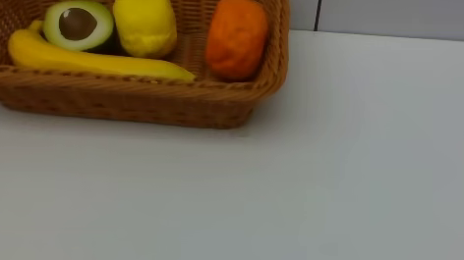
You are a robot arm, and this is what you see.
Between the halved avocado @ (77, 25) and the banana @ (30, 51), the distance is 5 cm.
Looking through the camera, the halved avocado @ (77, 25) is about 56 cm away.
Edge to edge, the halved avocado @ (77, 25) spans 7 cm.
